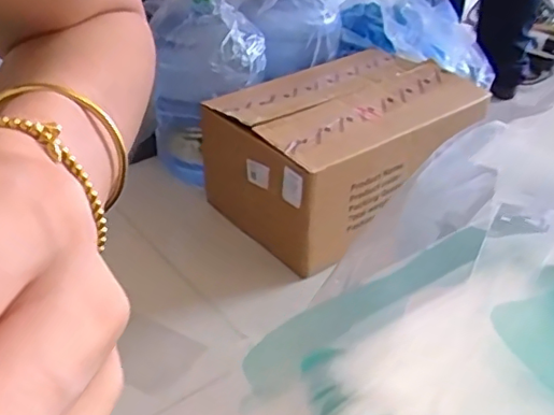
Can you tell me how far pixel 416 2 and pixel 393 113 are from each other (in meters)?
0.343

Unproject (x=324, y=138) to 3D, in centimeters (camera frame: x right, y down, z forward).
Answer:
(9.2, -13.5, 122.3)

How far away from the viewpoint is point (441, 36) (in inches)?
58.77

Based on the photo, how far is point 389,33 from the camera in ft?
5.046

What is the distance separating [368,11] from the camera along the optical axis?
166.3cm

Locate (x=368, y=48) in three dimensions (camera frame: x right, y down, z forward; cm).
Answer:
(22.9, -39.7, 157.3)

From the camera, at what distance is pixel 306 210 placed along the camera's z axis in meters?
1.163

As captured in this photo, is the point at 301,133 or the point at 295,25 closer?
the point at 301,133

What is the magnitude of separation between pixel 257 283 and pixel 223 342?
14.7cm

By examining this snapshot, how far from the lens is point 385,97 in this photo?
1.356m

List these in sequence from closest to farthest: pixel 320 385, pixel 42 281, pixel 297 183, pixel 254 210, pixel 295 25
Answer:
1. pixel 42 281
2. pixel 320 385
3. pixel 297 183
4. pixel 254 210
5. pixel 295 25

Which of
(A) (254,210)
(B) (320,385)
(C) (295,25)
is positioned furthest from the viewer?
(C) (295,25)

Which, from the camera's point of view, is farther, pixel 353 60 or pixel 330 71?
pixel 353 60

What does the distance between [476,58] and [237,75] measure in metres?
0.558

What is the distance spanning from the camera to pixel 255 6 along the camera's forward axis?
1.419 m

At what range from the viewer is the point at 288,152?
3.852 feet

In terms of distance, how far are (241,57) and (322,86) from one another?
197 mm

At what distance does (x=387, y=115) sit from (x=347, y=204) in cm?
22.9

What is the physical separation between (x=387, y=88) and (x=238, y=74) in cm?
33.4

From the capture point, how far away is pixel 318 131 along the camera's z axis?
1220 mm

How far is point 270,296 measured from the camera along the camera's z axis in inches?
45.63

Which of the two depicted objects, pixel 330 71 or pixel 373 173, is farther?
pixel 330 71

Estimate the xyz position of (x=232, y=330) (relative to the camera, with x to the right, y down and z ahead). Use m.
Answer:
(-0.081, 0.225, 1.148)
